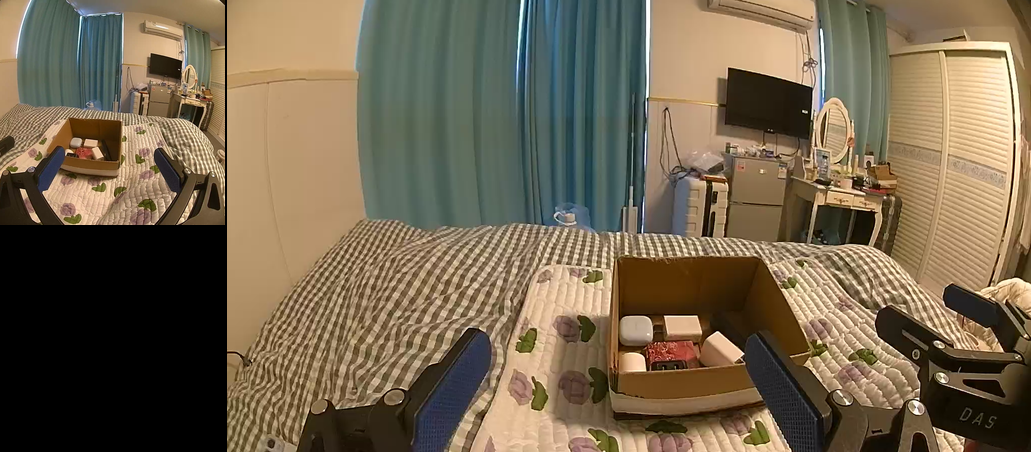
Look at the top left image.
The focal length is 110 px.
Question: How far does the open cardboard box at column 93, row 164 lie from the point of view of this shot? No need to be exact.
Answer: It's about 26 centimetres away.

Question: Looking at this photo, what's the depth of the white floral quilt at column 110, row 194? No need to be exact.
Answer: Depth: 25 centimetres.

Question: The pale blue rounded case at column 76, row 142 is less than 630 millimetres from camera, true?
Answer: Yes

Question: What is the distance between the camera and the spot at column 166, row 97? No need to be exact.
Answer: About 176 centimetres from the camera.

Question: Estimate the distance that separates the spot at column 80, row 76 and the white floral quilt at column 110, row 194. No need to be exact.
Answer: About 232 centimetres, straight-line.

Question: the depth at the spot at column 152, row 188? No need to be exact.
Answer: Its depth is about 18 centimetres.

